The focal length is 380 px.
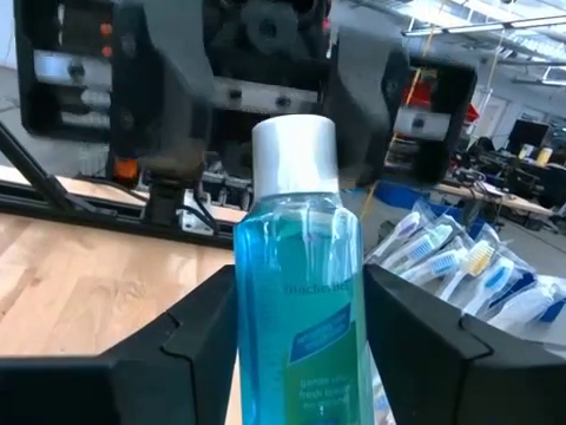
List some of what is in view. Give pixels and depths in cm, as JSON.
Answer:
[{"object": "tube", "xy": [298, 300], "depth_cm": 8.8}]

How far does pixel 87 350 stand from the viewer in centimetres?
34.3

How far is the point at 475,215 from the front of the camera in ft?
9.596

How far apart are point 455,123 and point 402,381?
129 millimetres

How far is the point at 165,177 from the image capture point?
57.4 cm

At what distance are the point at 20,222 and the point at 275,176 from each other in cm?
55.1

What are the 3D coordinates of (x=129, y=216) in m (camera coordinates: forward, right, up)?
(0.580, -0.240, -0.007)

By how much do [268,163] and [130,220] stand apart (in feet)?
1.730

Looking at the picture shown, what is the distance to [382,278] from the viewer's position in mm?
95

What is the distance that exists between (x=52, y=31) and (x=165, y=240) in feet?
1.517

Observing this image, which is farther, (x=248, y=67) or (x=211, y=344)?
(x=248, y=67)

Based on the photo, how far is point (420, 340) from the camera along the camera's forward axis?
2.87 inches

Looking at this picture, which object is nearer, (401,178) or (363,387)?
(363,387)

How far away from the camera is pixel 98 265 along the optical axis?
0.472 metres

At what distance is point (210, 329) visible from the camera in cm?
6.7

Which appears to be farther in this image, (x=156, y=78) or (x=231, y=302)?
(x=156, y=78)

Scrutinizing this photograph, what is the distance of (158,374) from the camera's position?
1.78 inches

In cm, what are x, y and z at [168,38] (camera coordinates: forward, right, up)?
(12.1, -3.7, 5.6)
